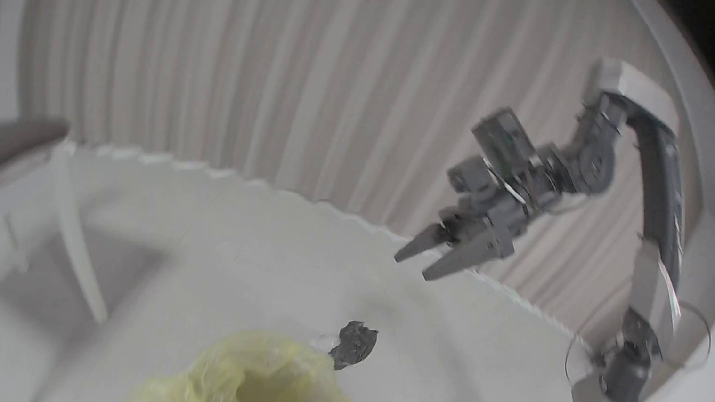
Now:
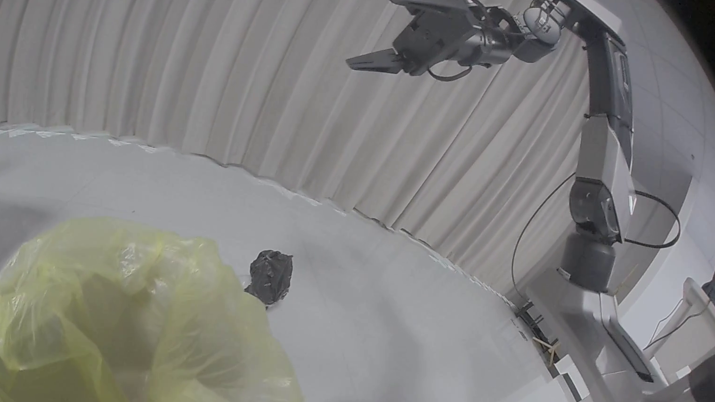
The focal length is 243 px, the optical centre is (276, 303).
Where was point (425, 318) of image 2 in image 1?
[493, 373]
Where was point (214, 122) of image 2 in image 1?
[305, 160]
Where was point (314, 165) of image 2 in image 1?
[400, 204]
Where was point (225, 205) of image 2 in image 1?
[316, 249]
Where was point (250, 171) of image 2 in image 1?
[338, 207]
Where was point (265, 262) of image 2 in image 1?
[354, 333]
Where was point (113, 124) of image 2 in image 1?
[211, 154]
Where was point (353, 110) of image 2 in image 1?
[441, 151]
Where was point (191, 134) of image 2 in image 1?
[284, 171]
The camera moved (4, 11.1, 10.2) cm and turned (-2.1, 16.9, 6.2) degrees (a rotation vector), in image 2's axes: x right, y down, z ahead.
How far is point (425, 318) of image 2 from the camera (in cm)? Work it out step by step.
In image 1: (493, 373)
Lens distortion: too large to triangulate
Depth ≈ 89.4 cm
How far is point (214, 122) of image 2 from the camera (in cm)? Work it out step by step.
In image 1: (305, 160)
Lens distortion: too large to triangulate
Depth ≈ 100.4 cm
